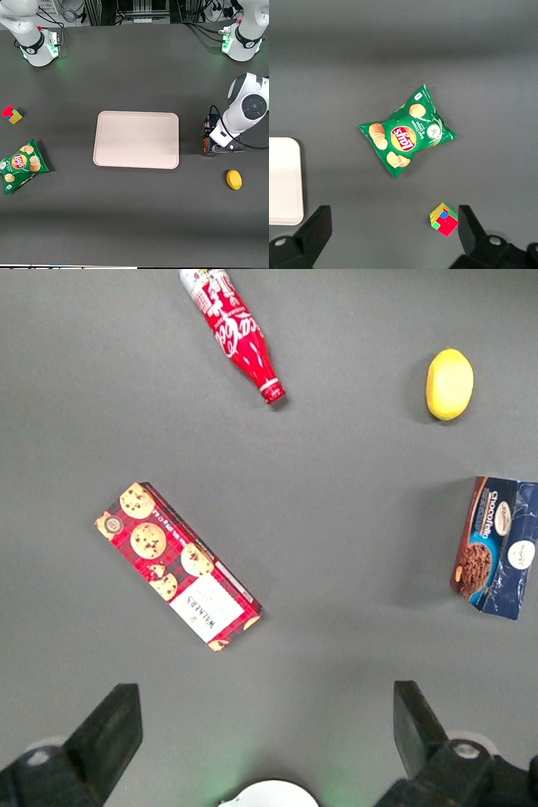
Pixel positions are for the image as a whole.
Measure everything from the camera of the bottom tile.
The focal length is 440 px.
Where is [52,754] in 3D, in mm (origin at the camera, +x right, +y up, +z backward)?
(-54, -54, -110)

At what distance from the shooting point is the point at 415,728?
0.379ft

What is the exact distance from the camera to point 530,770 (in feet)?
0.31

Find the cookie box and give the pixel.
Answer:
(505,547)

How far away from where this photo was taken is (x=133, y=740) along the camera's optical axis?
0.14 metres

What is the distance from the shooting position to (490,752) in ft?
0.33

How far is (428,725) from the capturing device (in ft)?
0.38

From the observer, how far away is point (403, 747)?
0.13 meters

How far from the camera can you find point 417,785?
8.2 cm

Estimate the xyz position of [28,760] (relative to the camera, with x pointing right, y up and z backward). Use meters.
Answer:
(-0.056, -0.052, -0.105)

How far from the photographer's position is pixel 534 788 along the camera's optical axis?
0.09 m
